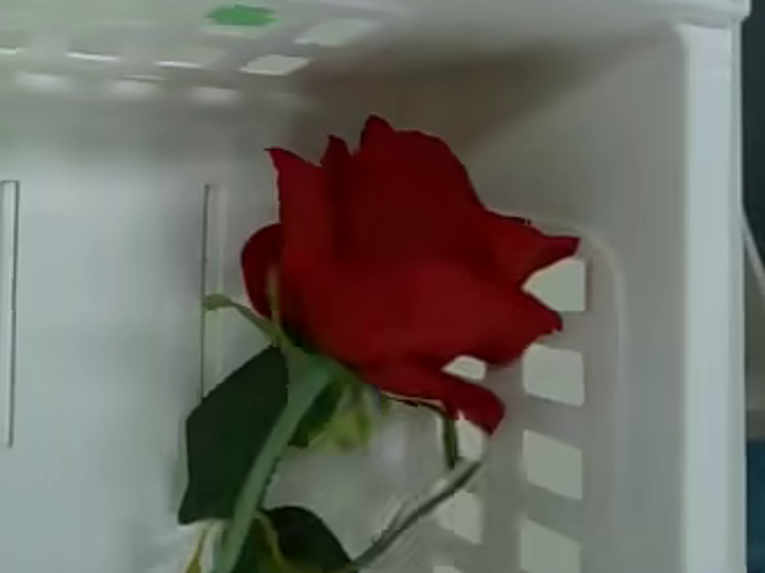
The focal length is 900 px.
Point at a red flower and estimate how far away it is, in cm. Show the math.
Pixel: (396, 263)
Edges: (278, 181), (531, 341)
Size in pixels = sqrt((531 - 278)**2 + (341 - 181)**2) = 299 px
True size ~ 7.7 cm
Distance from the camera = focal length * true size / size in pixels = 900 * 7.7 / 299 = 23.2 cm
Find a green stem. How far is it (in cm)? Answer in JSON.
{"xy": [316, 375], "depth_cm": 23.1}
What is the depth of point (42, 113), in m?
0.255
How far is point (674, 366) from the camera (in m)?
0.213
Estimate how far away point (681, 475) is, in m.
0.211
